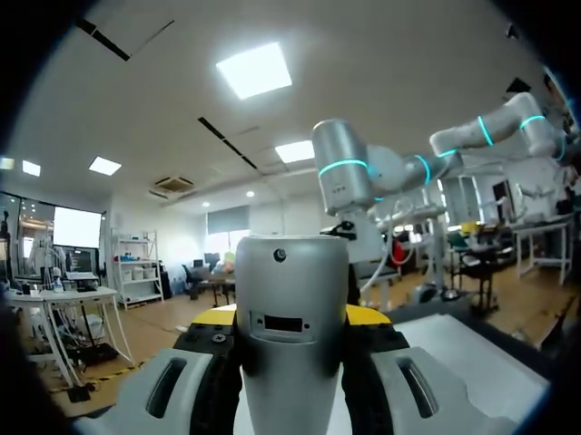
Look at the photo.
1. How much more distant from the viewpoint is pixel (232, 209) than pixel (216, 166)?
6.9 ft.
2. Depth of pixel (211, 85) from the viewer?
4.7 ft.
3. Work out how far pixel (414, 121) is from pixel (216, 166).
11.5 ft.
